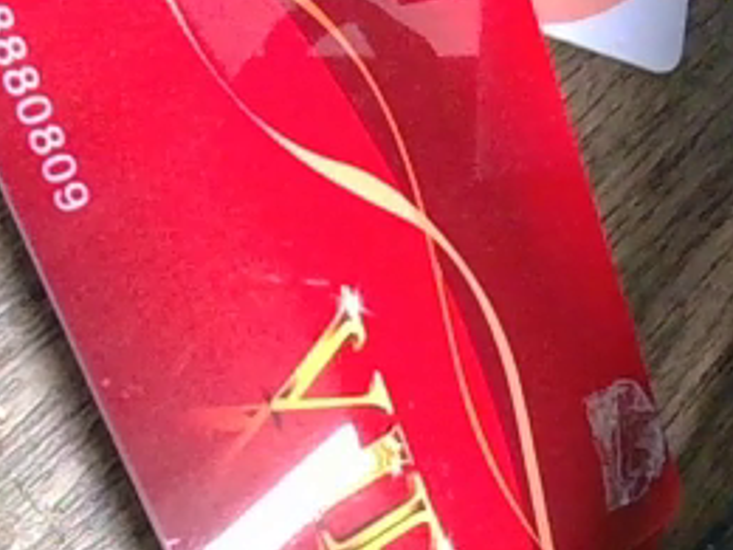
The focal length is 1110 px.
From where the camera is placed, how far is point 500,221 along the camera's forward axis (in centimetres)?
10.6

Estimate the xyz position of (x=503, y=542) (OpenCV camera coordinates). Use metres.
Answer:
(0.013, 0.025, 0.104)

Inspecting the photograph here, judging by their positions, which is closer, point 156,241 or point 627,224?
point 156,241

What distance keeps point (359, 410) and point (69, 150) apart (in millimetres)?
33

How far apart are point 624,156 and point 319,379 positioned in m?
0.047

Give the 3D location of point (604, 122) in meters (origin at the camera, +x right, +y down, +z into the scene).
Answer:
(0.025, -0.015, 0.122)

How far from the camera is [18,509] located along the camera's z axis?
8.4 cm

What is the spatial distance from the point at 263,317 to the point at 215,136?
0.049 feet

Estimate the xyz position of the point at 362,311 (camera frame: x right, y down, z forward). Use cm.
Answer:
(0.0, 0.3, 9.7)

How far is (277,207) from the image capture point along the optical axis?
0.306ft

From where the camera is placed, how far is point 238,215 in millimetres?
91

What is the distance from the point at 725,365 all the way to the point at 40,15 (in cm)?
8.8

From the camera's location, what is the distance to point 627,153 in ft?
0.405

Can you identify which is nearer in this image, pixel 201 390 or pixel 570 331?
pixel 201 390

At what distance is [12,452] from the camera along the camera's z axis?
8.4 cm

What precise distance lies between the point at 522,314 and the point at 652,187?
2.8cm

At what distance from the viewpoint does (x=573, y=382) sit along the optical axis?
11.0 centimetres

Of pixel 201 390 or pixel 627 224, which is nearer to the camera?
pixel 201 390

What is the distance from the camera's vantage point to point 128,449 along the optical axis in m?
0.086

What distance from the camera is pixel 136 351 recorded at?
0.284ft

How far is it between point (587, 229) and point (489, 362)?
18 mm
